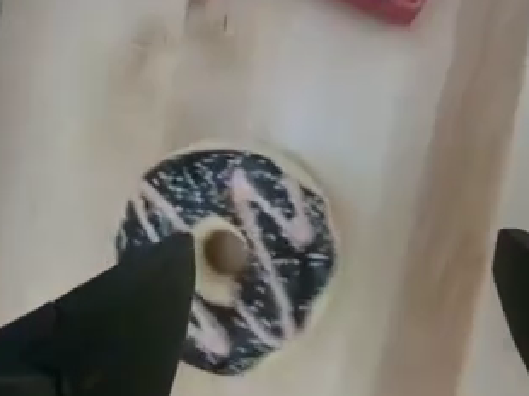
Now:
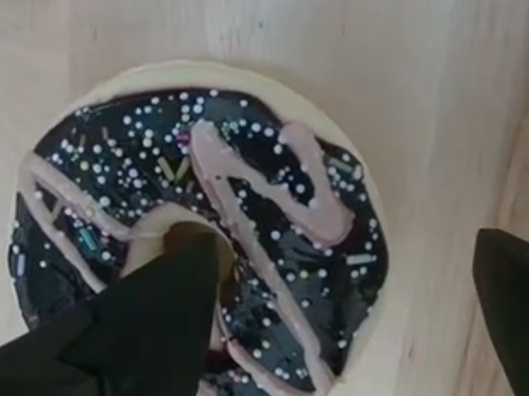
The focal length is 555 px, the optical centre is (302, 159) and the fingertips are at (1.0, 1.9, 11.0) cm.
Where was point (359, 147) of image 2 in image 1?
[327, 197]
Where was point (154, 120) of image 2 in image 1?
[212, 166]
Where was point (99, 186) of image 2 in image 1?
[177, 200]
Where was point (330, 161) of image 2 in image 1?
[307, 199]
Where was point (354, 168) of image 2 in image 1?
[319, 204]
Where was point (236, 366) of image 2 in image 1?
[238, 315]
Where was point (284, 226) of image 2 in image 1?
[276, 231]
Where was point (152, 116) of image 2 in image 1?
[212, 164]
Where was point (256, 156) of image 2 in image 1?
[265, 190]
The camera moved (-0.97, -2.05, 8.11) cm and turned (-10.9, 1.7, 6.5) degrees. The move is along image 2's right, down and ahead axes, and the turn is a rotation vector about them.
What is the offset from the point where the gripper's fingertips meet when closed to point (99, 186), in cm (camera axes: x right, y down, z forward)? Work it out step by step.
Same point in image 1: (177, 200)
Lens distortion: small
Without the rotation = (177, 200) rotated by (10.9, -1.7, -6.5) degrees = (159, 109)
Parallax in y = 109 - 186 = -77 px
Pixels from centre = 109 - 159 = -50 px
Depth = (focal length * move down - pixels from centre * move ahead) / parallax = (555 * (-2.05) - (-50) * 8.11) / (-77) = (-1137.75 - (-405.5)) / (-77) = -732.25 / (-77) = 9.5 cm
Right of the camera = (x - centre x) * depth / focal length = (99 - 302) * 9.5 / 555 = -3.5 cm
Down from the camera = (y - centre y) * depth / focal length = (186 - 159) * 9.5 / 555 = 0.5 cm
From the fingertips = (right, down, depth) - fingertips = (-3.5, 0.5, 9.5) - (1.0, 1.9, 11.0) = (-4.5, -1.4, -1.5) cm
Between the fingers? no
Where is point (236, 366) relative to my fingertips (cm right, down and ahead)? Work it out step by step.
Same point in image 1: (238, 315)
Lens distortion: small
Without the rotation = (238, 315) rotated by (10.9, -1.7, -6.5) degrees = (235, 213)
Parallax in y = 213 - 366 = -153 px
Pixels from centre = 213 - 159 = 54 px
Depth = (focal length * move down - pixels from centre * move ahead) / parallax = (555 * (-2.05) - 54 * 8.11) / (-153) = (-1137.75 - 437.94) / (-153) = -1575.69 / (-153) = 10.3 cm
Right of the camera = (x - centre x) * depth / focal length = (236 - 302) * 10.3 / 555 = -1.2 cm
Down from the camera = (y - centre y) * depth / focal length = (366 - 159) * 10.3 / 555 = 3.8 cm
From the fingertips = (right, down, depth) - fingertips = (-1.2, 3.8, 10.3) - (1.0, 1.9, 11.0) = (-2.2, 1.9, -0.7) cm
Between the fingers? maybe
